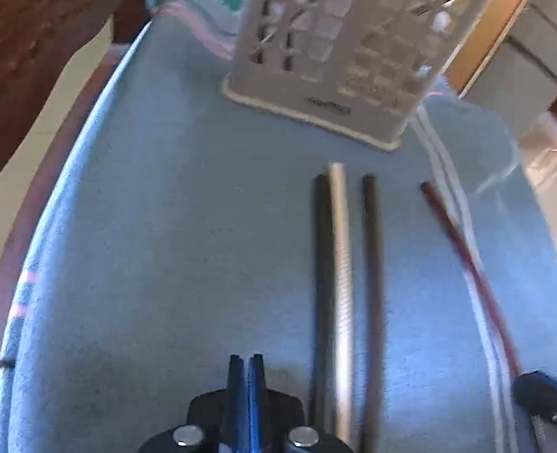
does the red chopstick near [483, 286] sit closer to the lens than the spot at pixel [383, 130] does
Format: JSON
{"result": true}
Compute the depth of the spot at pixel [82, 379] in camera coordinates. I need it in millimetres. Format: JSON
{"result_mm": 98}
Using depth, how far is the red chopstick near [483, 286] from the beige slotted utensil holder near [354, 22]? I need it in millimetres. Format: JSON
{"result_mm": 175}
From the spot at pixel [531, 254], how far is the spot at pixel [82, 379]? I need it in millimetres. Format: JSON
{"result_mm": 302}
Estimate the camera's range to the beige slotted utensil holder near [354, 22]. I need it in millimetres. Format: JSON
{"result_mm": 184}
